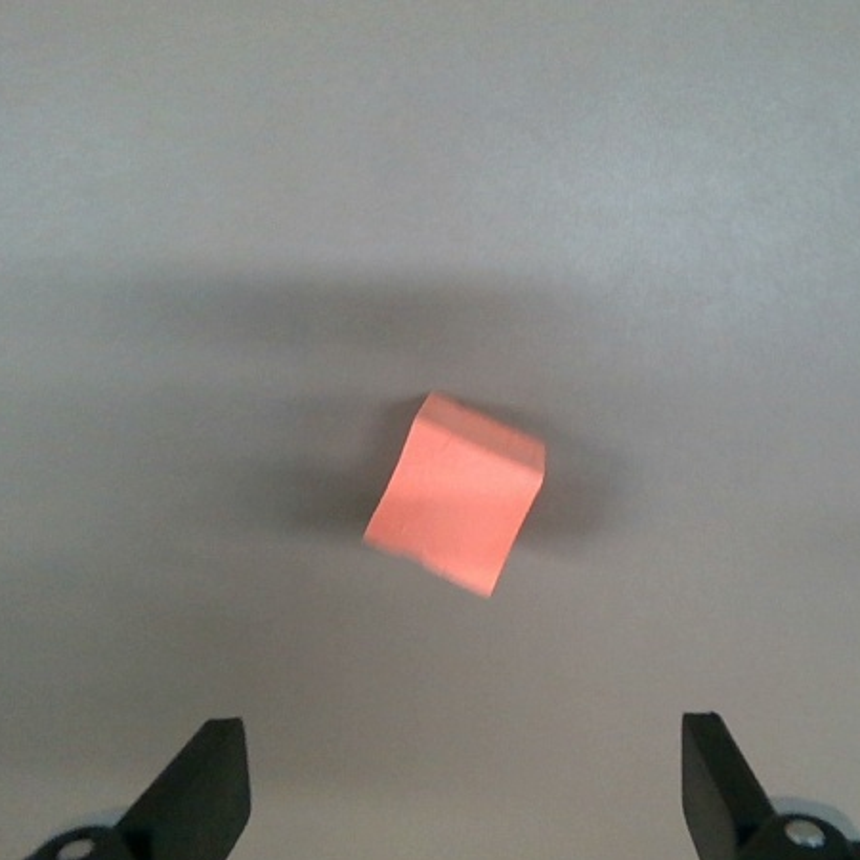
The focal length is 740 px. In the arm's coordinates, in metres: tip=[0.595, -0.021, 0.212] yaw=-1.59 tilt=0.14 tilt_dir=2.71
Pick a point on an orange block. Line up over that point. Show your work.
Orange block: at (469, 473)
Spot straight below the gripper: (507, 509)
Error right in the image ≈ -0.016 m
Error up in the image ≈ 0.016 m
Image right, in the arm's axes = (cos(yaw), sin(yaw)) = (cos(-1.59), sin(-1.59)) = (-0.019, -1.000)
Image up, in the arm's axes = (-sin(yaw), cos(yaw)) = (1.000, -0.019)
Move = error right * image right + error up * image up = -0.016 * (-0.019, -1.000) + 0.016 * (1.000, -0.019) = (0.016, 0.016) m
New position = tip + move = (0.595, -0.021) + (0.016, 0.016) = (0.611, -0.005) m
Length of the move = sqrt(0.016^2 + 0.016^2) = 0.023 m
Lined up to begin with (within 0.02 m)? 0.023 >= 0.02, so no
